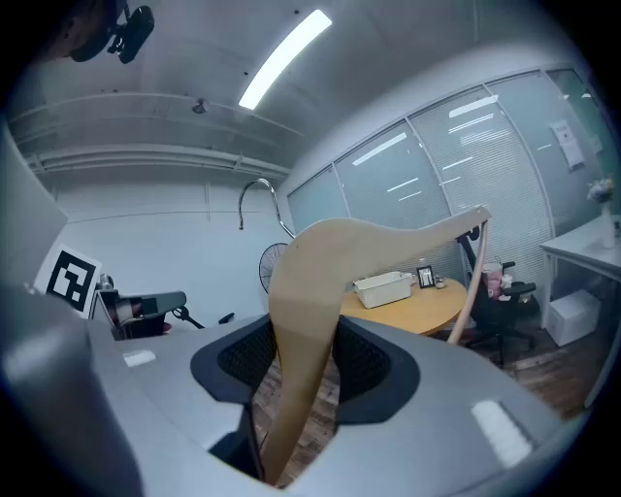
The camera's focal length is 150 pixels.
Is pixel column 404, row 186 or is pixel column 228, row 252 the farther one from the camera?
pixel column 228, row 252

Depth of pixel column 191, row 248 from the viewer? Answer in feet.
5.3 feet

So how far away from us is pixel column 235, row 247 in this picture? Answer in feet.
6.5 feet

How much extra distance from the camera does pixel column 225, row 176 have compared with pixel column 383, row 123? Answer in feet.
2.8 feet

What is the distance between the camera and pixel column 215, row 215? Answer in feet.
6.3 feet

How much distance lies between pixel column 404, row 186 and pixel column 225, row 176, point to point? Answer in feet.
8.5 feet

Now find how far pixel column 228, row 252 is from pixel column 383, row 123. Answer in feet.
8.4 feet

Tell me the distance between pixel column 191, row 248 and pixel column 235, row 247. Answer in feet.
2.0 feet

